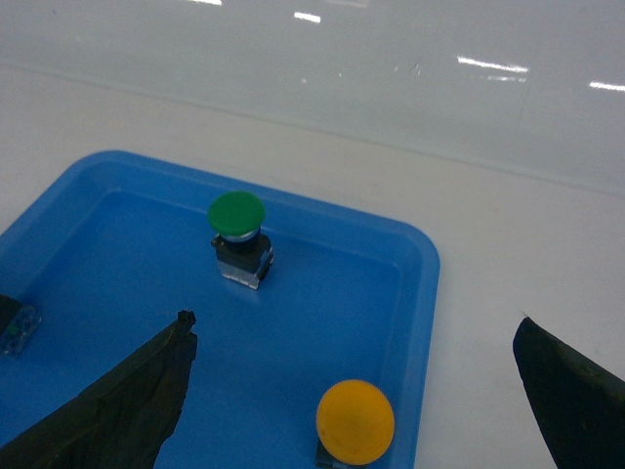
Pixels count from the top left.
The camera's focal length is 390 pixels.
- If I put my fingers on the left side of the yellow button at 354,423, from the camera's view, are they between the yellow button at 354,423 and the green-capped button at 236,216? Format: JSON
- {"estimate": "yes"}
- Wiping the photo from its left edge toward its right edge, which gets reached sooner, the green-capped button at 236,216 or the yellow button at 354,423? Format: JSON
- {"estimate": "the green-capped button"}
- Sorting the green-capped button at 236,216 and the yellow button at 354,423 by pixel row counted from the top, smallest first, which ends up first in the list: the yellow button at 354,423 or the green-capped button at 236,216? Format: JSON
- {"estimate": "the green-capped button"}
